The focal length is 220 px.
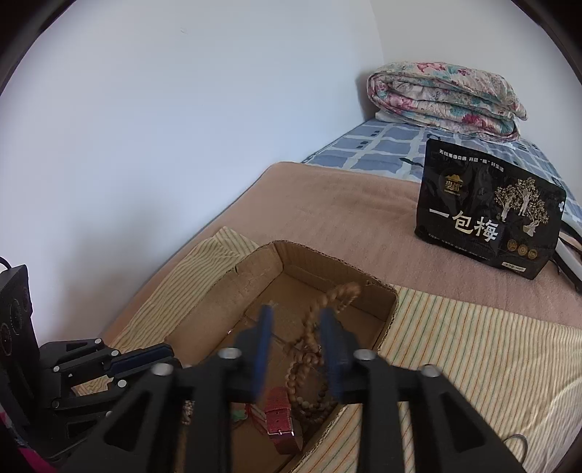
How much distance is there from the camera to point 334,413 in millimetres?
135

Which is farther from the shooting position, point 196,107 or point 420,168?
point 420,168

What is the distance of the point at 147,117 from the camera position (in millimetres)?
282

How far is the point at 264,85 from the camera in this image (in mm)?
445

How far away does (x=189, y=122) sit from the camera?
0.351m

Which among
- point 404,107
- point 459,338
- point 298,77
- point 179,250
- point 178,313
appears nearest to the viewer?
point 459,338

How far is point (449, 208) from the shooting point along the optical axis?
244mm

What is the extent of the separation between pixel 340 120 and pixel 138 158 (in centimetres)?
72.5

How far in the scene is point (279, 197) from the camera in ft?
1.519

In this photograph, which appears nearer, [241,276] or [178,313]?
[241,276]

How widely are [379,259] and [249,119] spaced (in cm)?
42.6

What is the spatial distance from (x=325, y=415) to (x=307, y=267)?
167 mm

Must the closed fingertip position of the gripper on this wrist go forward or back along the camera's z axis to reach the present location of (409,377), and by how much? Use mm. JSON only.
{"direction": "back", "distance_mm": 62}

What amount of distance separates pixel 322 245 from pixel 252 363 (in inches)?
10.81

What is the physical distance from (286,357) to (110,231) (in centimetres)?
36.1

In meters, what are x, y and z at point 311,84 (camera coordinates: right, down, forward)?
(0.062, -0.537, 0.564)

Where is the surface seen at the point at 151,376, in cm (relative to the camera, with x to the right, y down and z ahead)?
(-5.2, 4.6, 6.1)

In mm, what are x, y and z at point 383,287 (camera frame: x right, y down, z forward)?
(84, 32, 194)

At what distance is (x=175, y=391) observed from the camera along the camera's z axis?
0.062 metres

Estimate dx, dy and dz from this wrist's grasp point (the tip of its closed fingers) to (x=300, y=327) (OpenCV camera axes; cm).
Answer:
(0.8, 4.8, 11.4)

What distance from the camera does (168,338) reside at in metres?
0.199

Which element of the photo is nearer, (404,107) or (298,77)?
(298,77)

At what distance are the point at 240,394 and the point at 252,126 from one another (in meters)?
0.543

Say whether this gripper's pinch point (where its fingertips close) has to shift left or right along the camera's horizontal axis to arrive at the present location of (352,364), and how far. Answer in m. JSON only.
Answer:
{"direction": "right", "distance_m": 0.022}

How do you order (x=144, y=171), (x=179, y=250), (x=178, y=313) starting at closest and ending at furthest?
(x=178, y=313), (x=144, y=171), (x=179, y=250)

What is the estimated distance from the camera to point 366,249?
31.5cm

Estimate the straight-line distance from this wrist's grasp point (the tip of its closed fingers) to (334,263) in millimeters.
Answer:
110
